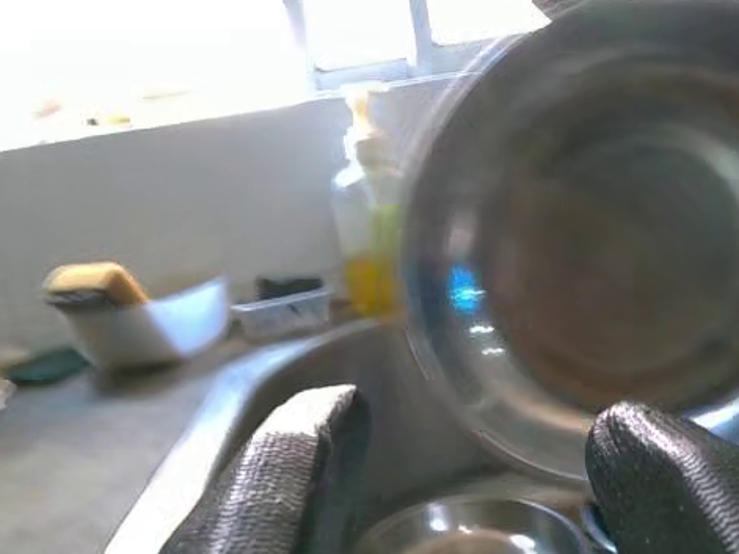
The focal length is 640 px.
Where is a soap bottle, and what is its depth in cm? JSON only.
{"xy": [366, 185], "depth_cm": 54.0}
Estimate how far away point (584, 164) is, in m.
0.241
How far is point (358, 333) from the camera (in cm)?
55.2
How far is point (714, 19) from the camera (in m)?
0.206
